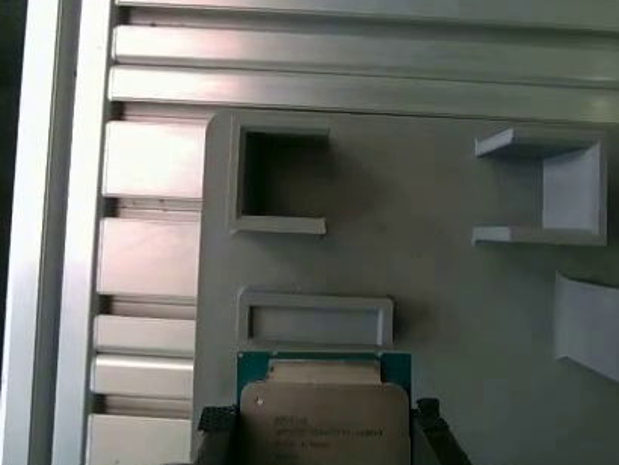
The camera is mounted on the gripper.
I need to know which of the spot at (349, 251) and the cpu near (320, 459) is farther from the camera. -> The spot at (349, 251).
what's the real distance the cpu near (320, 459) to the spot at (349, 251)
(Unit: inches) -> Around 4.0 inches.
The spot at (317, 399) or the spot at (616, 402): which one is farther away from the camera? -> The spot at (616, 402).
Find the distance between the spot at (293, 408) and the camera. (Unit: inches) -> Around 5.9 inches.
